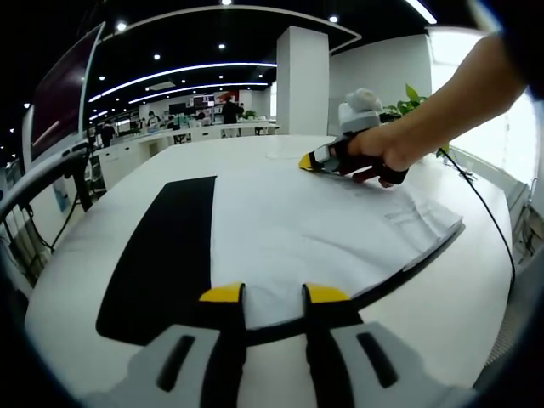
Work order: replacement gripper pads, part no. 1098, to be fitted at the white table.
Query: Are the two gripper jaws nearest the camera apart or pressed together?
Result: They are apart, with a gap between them.
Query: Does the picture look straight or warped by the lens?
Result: Warped, with a fisheye look
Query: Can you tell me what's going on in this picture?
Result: A gripper's yellow-tipped jaws are held over a white table with white and black fabric-like material on it, while a person's hand holds another yellow-tipped device in an office.
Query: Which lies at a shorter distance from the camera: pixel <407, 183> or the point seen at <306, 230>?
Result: The point seen at <306, 230>
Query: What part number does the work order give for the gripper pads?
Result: Part no. 1098
